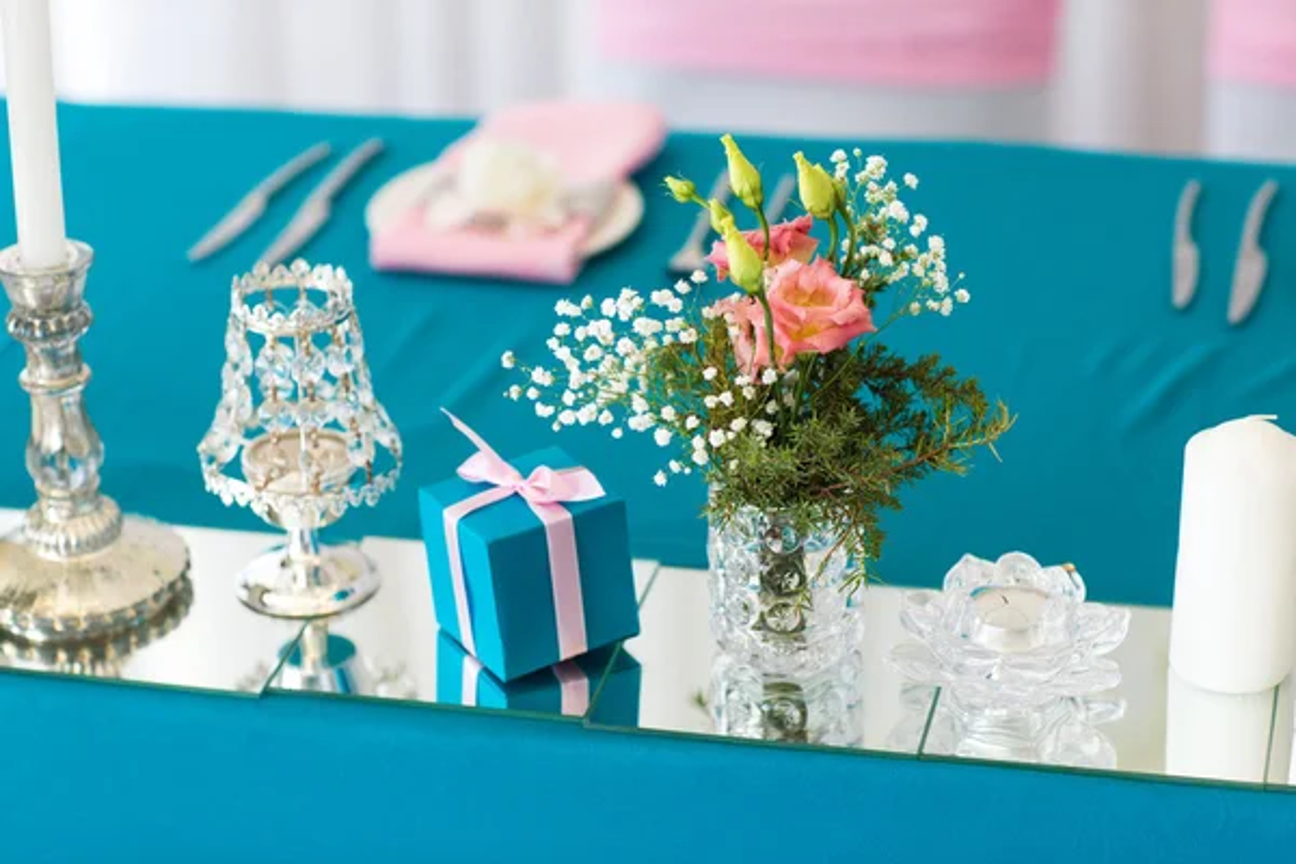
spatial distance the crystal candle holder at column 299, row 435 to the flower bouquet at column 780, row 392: 0.30 m
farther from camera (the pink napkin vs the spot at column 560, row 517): the pink napkin
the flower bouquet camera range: 1.39 m
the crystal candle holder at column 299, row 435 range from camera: 1.58 m
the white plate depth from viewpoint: 2.08 m
